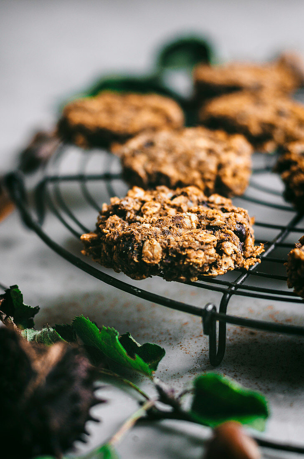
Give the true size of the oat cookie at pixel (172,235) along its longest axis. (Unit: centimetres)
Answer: About 6.8 centimetres.
